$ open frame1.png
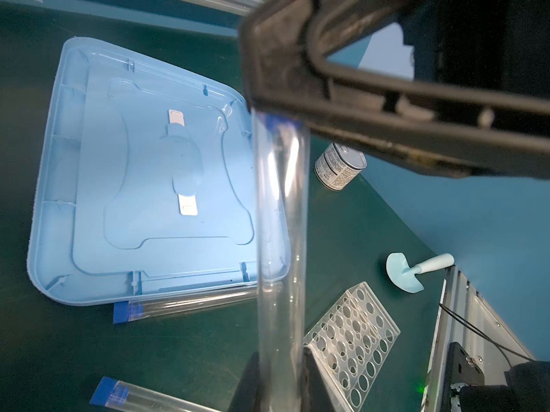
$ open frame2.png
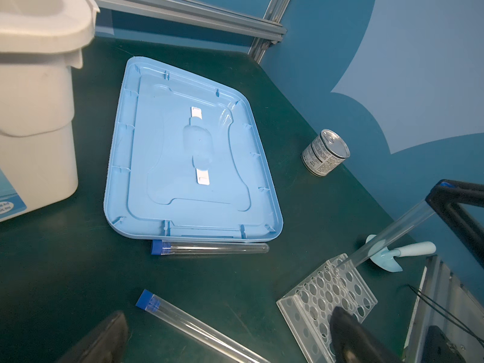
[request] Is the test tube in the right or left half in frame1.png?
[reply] left
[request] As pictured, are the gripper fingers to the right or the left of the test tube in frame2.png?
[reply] right
